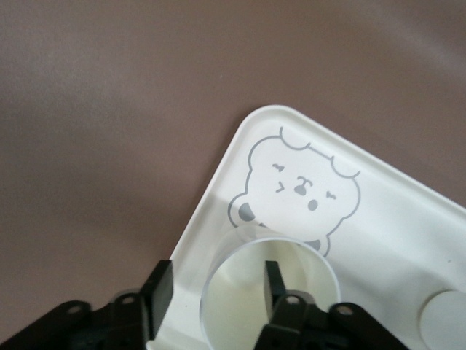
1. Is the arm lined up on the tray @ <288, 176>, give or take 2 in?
no
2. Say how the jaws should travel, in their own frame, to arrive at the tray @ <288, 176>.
2.1 in right / 2.3 in up / 2.8 in forward
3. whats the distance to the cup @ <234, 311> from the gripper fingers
1.9 in
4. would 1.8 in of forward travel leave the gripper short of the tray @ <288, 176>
yes
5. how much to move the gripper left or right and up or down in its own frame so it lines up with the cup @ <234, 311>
0.4 in right / 1.4 in down
